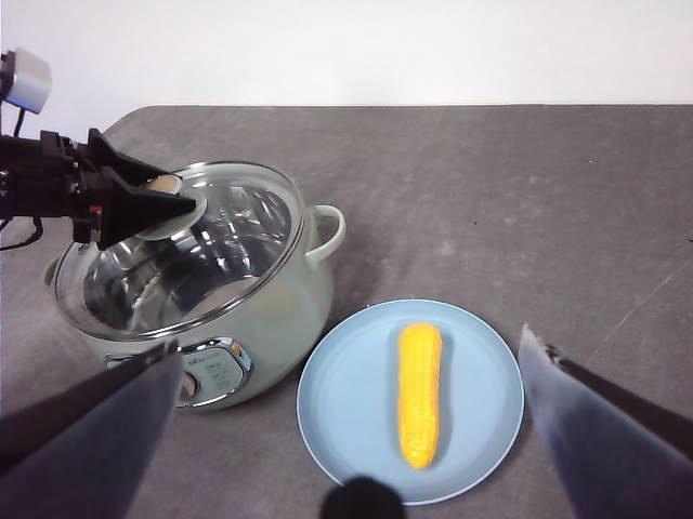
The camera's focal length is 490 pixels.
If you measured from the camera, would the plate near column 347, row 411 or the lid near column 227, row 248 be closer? The plate is the nearer one.
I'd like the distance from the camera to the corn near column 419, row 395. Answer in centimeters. I'd estimate 41.0 cm.
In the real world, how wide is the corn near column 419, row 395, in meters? Probably around 0.035 m.
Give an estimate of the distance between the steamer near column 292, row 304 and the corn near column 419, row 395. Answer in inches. ~5.3 in
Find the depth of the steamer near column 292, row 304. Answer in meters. Its depth is about 0.436 m.
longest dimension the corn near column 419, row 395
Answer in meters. Looks like 0.129 m.
